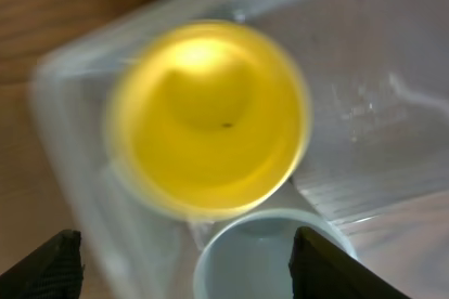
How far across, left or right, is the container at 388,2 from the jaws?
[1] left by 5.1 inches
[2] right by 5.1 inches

2

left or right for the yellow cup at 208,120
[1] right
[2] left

1

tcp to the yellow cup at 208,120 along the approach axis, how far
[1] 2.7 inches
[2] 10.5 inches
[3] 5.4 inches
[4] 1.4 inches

1

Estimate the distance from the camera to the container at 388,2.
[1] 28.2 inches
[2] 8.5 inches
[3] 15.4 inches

2

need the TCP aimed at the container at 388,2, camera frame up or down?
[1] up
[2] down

1

